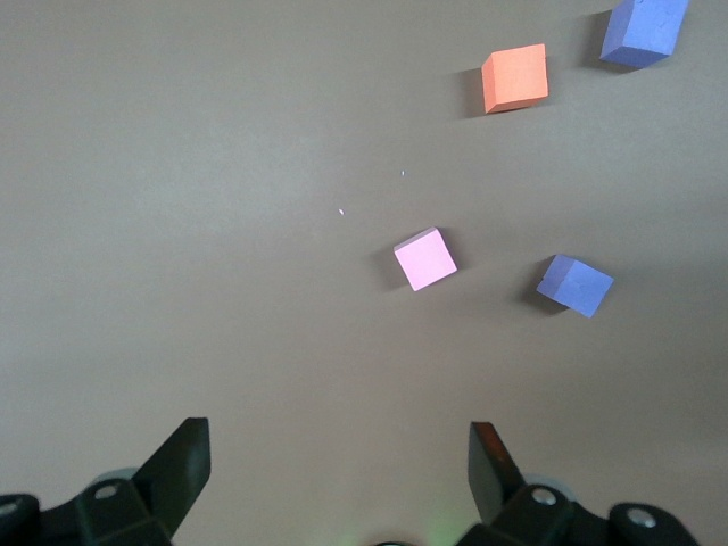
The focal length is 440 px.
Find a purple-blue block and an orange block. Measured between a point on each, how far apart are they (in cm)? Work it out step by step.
Purple-blue block: pixel (643, 29), depth ≈ 51.0 cm
Orange block: pixel (514, 73), depth ≈ 52.7 cm
Offset in the image plane ≈ 15.1 cm
Depth offset = 52.7 - 51.0 = 1.7 cm
Distance = √(offset in the image plane² + depth offset²) = √(15.1² + 1.7²) = 15.2 cm
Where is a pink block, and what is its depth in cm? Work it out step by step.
Position in the image: (423, 255)
Edge pixels: (414, 237), (436, 280)
Apparent size = √((436 - 414)² + (280 - 237)²) = 48 px
Actual size ≈ 6.2 cm
Distance = focal length · actual size / apparent size = 440 · 6.2 / 48 = 56.8 cm
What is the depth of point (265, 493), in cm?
71.1
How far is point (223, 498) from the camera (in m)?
0.717
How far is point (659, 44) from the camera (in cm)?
51.2
